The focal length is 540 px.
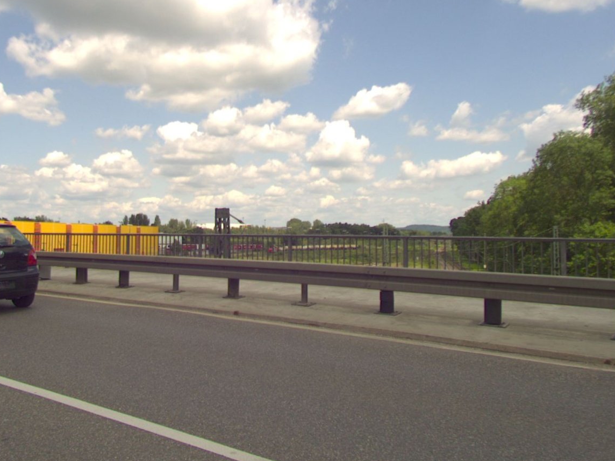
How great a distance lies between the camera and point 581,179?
7891 centimetres

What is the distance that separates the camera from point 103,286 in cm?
1050

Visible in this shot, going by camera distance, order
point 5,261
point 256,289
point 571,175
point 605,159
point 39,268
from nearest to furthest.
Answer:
point 5,261 → point 39,268 → point 256,289 → point 605,159 → point 571,175

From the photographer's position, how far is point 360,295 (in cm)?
944

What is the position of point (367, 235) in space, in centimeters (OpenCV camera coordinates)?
(111, 8, 1065)

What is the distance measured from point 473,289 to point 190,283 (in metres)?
6.02

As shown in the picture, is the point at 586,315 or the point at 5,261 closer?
the point at 5,261

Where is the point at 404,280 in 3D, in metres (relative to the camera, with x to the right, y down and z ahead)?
(1.21, 0.63, 7.30)

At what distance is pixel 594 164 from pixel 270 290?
249 ft

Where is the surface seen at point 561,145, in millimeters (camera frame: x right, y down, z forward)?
(32295, -10892, 75745)

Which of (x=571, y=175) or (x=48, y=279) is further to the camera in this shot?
(x=571, y=175)

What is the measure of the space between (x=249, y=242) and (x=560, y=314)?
249 inches

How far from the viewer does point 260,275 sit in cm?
832

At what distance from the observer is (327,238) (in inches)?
441

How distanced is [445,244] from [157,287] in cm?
547

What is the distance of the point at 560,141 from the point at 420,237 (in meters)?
73.7

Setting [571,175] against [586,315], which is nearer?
[586,315]

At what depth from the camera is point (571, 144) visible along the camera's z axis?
245ft

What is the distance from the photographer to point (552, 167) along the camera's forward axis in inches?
3165

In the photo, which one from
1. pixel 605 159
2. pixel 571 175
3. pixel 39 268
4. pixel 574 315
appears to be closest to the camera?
pixel 39 268

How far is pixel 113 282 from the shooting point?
36.5 feet

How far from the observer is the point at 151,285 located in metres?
10.6

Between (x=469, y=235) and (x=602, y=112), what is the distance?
8700 centimetres
